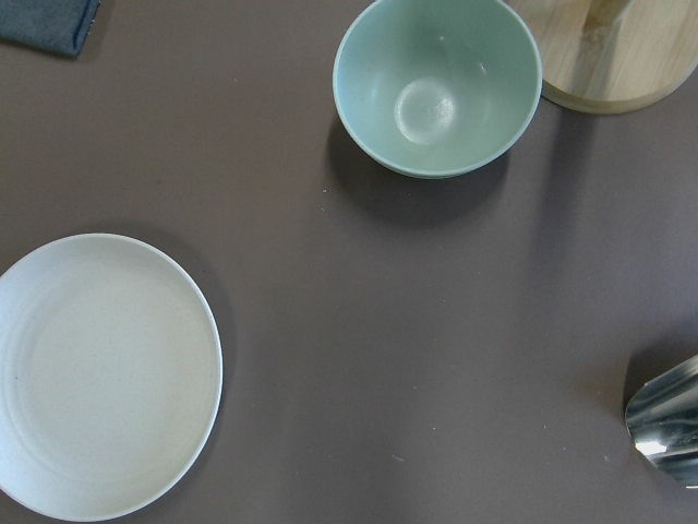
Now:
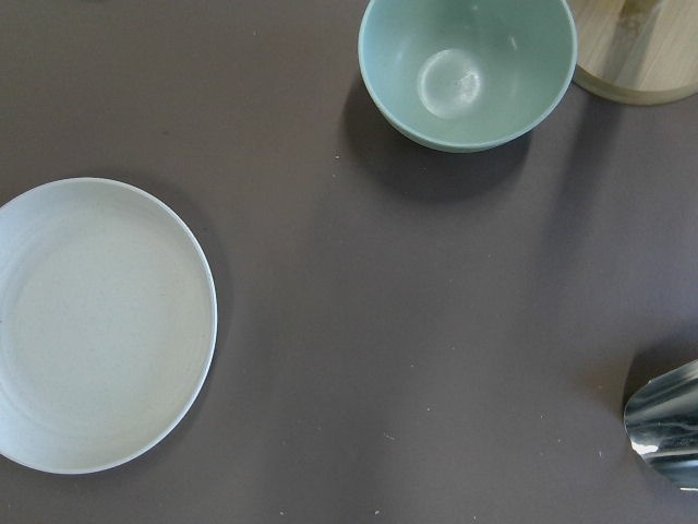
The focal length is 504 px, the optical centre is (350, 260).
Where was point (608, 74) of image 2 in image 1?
[577, 88]
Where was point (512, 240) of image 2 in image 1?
[500, 256]
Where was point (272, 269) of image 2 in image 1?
[271, 304]
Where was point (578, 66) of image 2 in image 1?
[548, 83]
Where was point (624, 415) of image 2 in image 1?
[625, 418]
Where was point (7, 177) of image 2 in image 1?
[12, 238]
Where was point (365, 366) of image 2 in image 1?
[369, 391]
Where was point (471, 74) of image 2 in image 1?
[446, 100]
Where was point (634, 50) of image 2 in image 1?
[600, 62]
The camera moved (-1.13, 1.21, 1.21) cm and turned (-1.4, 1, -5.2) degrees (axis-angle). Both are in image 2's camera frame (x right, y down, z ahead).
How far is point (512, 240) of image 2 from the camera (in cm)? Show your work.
Same point in image 1: (500, 256)
Lens distortion: small
Corrected for the turn = (500, 256) rotated by (1.4, -1, 5.2) degrees = (491, 257)
Disparity in x = 491 − 512 = -21 px
Pixels from centre = 491 − 350 = 141 px
Depth = (focal length × move right − pixels from centre × move ahead) / disparity = (504 × (-1.13) − 141 × 1.21) / (-21) = (-569.52 − 170.61) / (-21) = -740.13 / (-21) = 35.2 cm
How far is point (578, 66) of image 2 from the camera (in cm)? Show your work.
Same point in image 1: (548, 83)
Lens distortion: small
Corrected for the turn = (548, 83) rotated by (1.4, -1, 5.2) degrees = (555, 89)
Disparity in x = 555 − 578 = -23 px
Pixels from centre = 555 − 350 = 205 px
Depth = (focal length × move right − pixels from centre × move ahead) / disparity = (504 × (-1.13) − 205 × 1.21) / (-23) = (-569.52 − 248.05) / (-23) = -817.57 / (-23) = 35.5 cm
